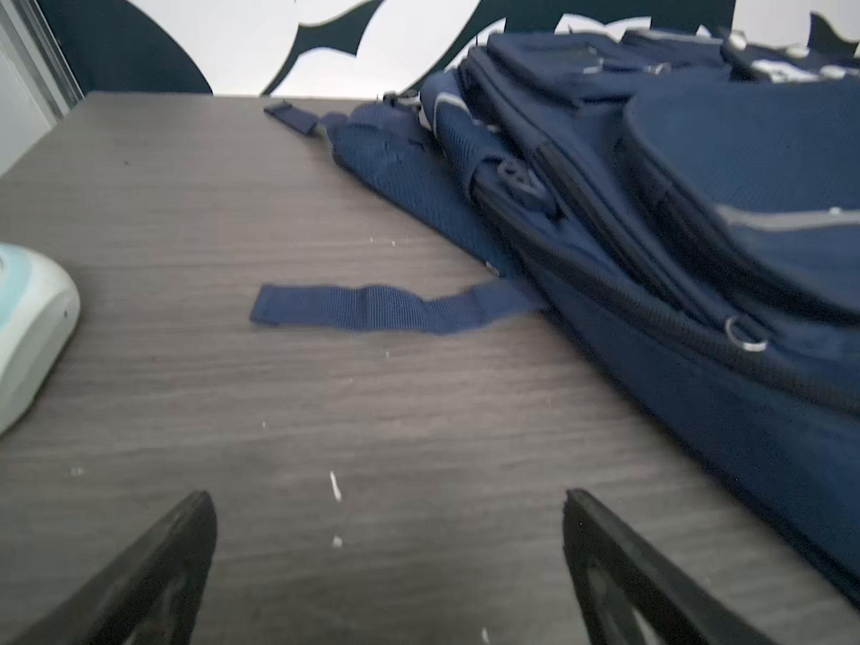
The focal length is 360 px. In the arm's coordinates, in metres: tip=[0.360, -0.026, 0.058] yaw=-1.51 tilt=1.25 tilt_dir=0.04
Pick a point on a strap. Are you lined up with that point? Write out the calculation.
Strap: pixel (377, 307)
Where the gripper would land if lowered straight down: (375, 564)
Error right in the image ~ 0.002 m
Error up in the image ~ 0.108 m
Image right, in the arm's axes = (cos(yaw), sin(yaw)) = (cos(-1.51), sin(-1.51)) = (0.061, -0.998)
Image up, in the arm's axes = (-sin(yaw), cos(yaw)) = (0.998, 0.061)
Move = error right * image right + error up * image up = 0.002 * (0.061, -0.998) + 0.108 * (0.998, 0.061) = (0.108, 0.005) m
New position = tip + move = (0.360, -0.026) + (0.108, 0.005) = (0.468, -0.021) m
Length of the move = sqrt(0.108**2 + 0.005**2) = 0.108 m
Lined up (within 0.02 m)? 0.108 >= 0.02, so no
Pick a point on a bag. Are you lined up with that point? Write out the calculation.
Bag: pixel (681, 193)
Where the gripper would land if lowered straight down: (375, 564)
Error right in the image ~ 0.139 m
Error up in the image ~ 0.120 m
Image right, in the arm's axes = (cos(yaw), sin(yaw)) = (cos(-1.51), sin(-1.51)) = (0.061, -0.998)
Image up, in the arm's axes = (-sin(yaw), cos(yaw)) = (0.998, 0.061)
Move = error right * image right + error up * image up = 0.139 * (0.061, -0.998) + 0.120 * (0.998, 0.061) = (0.128, -0.131) m
New position = tip + move = (0.360, -0.026) + (0.128, -0.131) = (0.488, -0.157) m
Length of the move = sqrt(0.128**2 + (-0.131)**2) = 0.183 m
Lined up (within 0.02 m)? 0.183 >= 0.02, so no
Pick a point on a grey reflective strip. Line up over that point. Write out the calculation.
Grey reflective strip: pixel (778, 222)
Where the gripper would land if lowered straight down: (375, 564)
Error right in the image ~ 0.170 m
Error up in the image ~ 0.100 m
Image right, in the arm's axes = (cos(yaw), sin(yaw)) = (cos(-1.51), sin(-1.51)) = (0.061, -0.998)
Image up, in the arm's axes = (-sin(yaw), cos(yaw)) = (0.998, 0.061)
Move = error right * image right + error up * image up = 0.170 * (0.061, -0.998) + 0.100 * (0.998, 0.061) = (0.110, -0.164) m
New position = tip + move = (0.360, -0.026) + (0.110, -0.164) = (0.470, -0.190) m
Length of the move = sqrt(0.110**2 + (-0.164)**2) = 0.197 m
Lined up to begin with (within 0.02 m)? 0.197 >= 0.02, so no
